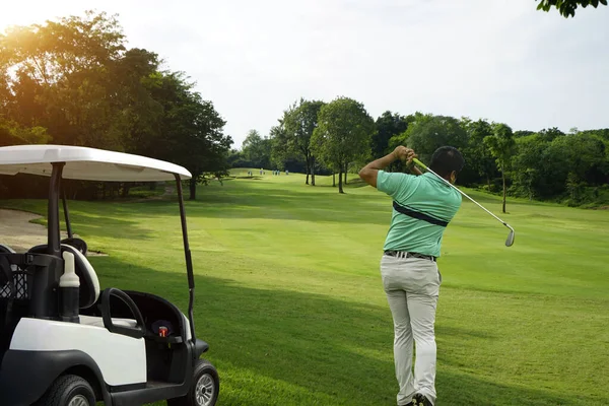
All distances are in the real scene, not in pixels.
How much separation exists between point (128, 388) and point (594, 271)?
19.5 metres

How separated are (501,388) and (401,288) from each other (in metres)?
2.54

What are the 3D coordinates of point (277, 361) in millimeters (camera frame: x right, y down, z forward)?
(-279, 1645, 7086)

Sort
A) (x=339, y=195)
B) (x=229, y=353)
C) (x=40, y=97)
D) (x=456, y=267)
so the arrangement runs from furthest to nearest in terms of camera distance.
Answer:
(x=339, y=195) > (x=40, y=97) > (x=456, y=267) > (x=229, y=353)

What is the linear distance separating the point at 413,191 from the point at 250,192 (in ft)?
216

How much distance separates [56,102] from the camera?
144 feet

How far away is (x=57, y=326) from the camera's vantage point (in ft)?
12.5

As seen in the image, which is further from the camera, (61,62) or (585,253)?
(61,62)

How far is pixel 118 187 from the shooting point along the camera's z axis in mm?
58344

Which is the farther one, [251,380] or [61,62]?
[61,62]

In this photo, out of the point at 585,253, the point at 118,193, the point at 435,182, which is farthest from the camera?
the point at 118,193

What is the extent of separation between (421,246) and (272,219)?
35.0 m

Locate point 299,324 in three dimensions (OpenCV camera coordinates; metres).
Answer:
(-0.06, 1.72, 9.70)

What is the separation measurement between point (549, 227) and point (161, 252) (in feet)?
87.8

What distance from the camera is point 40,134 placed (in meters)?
35.9

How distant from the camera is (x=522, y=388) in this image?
7148 mm

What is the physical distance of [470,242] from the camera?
29.3 metres

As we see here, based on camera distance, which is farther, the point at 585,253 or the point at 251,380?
the point at 585,253

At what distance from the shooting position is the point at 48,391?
378 cm

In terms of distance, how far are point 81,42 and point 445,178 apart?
148 feet

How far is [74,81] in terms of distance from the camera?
45969mm

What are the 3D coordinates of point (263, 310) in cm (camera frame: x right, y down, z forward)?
(-65, 168, 1076)

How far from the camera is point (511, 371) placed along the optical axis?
7977 mm
